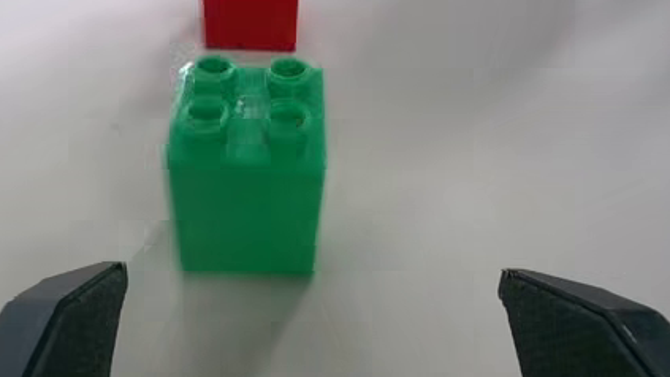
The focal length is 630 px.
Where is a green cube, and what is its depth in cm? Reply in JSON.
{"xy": [247, 138], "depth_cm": 13.5}
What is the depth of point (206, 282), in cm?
15.4
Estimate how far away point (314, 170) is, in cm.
13.0
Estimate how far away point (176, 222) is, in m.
0.143
